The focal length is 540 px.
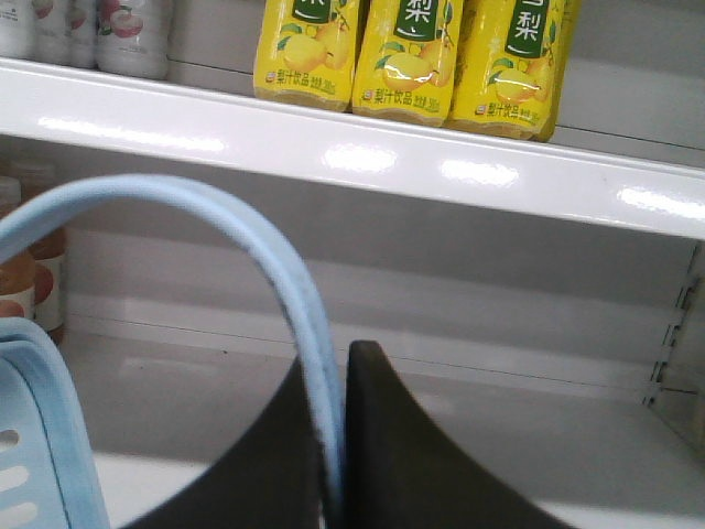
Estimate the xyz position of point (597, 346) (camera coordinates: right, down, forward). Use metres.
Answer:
(0.316, 0.134, 0.681)

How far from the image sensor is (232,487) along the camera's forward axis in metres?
0.065

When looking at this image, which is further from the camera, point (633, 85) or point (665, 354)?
point (665, 354)

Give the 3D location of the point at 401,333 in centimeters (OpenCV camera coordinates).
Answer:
(7.4, 11.7, 67.3)

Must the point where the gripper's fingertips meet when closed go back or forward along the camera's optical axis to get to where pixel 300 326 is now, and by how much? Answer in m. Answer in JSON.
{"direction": "back", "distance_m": 0.025}

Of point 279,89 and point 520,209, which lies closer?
point 520,209

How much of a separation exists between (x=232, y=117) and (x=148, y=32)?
264 mm

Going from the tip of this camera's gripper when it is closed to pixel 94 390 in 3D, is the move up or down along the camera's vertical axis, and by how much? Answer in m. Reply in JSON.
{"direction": "down", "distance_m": 0.113}

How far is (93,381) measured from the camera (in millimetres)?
528

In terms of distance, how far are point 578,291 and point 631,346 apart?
0.103 m

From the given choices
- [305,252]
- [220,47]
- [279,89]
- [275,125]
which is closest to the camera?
[275,125]

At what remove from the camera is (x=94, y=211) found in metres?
0.589

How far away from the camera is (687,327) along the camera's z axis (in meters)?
0.673

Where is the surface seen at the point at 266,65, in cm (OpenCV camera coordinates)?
(-4.6, -10.5, 33.3)

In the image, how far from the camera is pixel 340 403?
94 millimetres

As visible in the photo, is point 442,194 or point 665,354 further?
point 665,354

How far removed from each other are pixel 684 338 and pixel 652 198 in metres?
0.514

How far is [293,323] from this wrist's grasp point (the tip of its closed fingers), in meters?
0.029

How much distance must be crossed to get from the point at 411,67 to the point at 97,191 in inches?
9.75

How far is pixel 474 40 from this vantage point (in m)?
0.340

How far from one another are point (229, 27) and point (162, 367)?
0.357 metres

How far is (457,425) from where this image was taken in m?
0.565

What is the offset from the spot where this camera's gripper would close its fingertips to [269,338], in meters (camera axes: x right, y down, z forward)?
(-0.086, 0.089, 0.524)

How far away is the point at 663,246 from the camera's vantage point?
0.644 m

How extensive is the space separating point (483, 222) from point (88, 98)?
0.474m

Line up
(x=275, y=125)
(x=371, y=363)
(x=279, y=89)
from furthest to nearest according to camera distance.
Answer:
(x=279, y=89)
(x=275, y=125)
(x=371, y=363)

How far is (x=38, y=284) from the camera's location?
571mm
